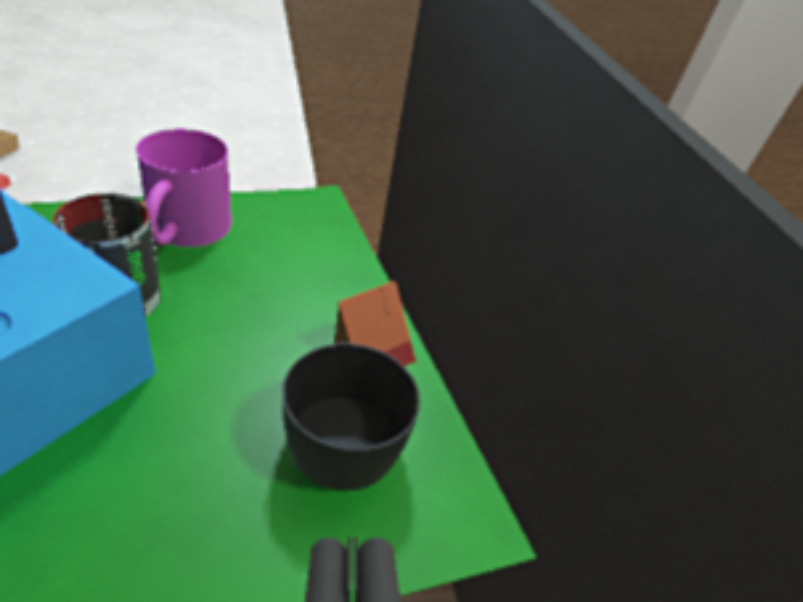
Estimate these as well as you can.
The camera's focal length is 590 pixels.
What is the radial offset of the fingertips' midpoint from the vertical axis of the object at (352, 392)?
0.15m.
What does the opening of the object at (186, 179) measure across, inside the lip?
0.07m.
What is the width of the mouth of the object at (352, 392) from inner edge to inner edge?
0.08m.
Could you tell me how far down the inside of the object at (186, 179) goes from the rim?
0.07m.
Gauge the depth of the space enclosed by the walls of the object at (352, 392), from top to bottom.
0.05m.
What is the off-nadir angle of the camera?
51°.
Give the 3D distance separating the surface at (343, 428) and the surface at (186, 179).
0.23m.
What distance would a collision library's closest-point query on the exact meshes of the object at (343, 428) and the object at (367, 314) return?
0.02m.
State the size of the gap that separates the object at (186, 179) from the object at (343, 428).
0.17m.
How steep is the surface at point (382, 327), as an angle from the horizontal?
50°.
